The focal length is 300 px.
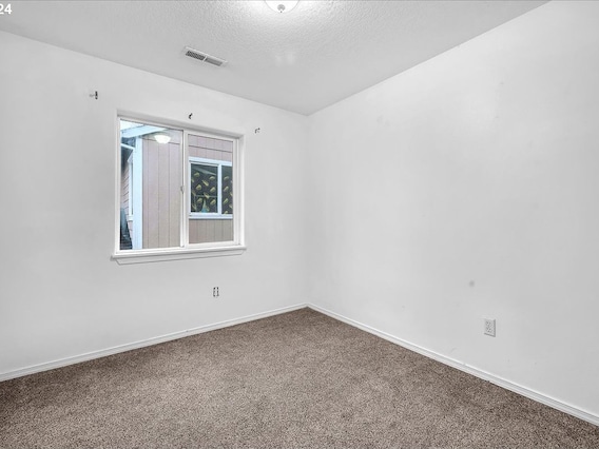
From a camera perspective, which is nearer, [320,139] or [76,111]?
[76,111]

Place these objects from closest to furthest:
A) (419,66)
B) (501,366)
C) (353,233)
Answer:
(501,366) → (419,66) → (353,233)

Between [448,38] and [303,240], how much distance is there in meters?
2.60

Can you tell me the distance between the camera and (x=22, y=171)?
7.49ft

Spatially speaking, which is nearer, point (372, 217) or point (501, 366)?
point (501, 366)

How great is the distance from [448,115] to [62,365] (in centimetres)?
374

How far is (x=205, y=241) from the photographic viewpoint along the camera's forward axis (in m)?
3.39

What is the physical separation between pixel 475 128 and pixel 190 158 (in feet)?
8.92

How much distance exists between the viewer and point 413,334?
274 cm

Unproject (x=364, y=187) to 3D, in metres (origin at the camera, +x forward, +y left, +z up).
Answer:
(3.24, -0.70, 0.40)

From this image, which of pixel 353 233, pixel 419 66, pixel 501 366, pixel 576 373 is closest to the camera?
pixel 576 373

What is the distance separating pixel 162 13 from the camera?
2.02 m

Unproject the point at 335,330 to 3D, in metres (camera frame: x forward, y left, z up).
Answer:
(3.22, -0.39, -1.14)

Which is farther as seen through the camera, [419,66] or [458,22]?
[419,66]

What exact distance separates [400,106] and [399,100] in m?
0.07

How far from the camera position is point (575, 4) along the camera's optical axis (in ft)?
5.94

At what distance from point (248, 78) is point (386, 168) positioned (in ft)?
5.34

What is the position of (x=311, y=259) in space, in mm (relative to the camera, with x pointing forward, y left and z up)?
(3994, -163, -469)

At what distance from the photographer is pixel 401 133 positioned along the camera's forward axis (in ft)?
9.34

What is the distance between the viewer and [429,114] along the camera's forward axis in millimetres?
2601

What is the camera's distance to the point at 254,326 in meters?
3.34

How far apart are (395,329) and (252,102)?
115 inches

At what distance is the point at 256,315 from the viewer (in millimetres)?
3567
